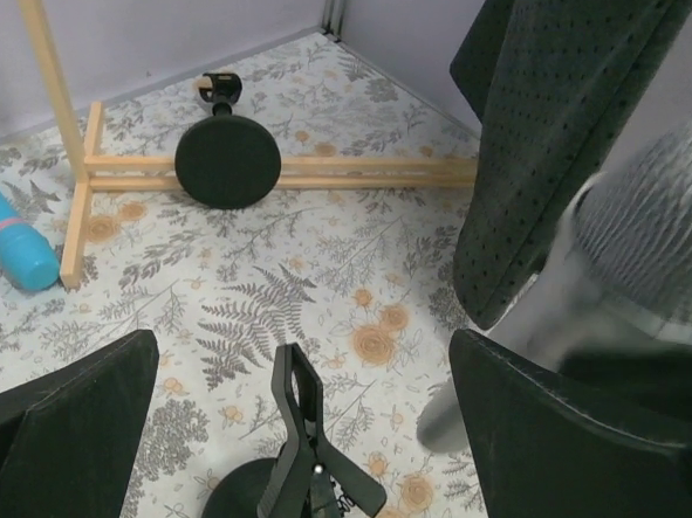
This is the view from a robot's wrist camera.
From the viewpoint of this shot, is pixel (231,407) under 80cm away?

yes

Please give distance of pixel (360,327) from pixel (561,364). Round it. Tell me briefly.

Straight line: 36cm.

Can you tell how far pixel (74,396) is from the camera? Round it. Tell me briefly.

9cm.

How far does pixel (675,360) sit from pixel (74,396)? Round it. Tell me briefly.

Estimated: 14cm.

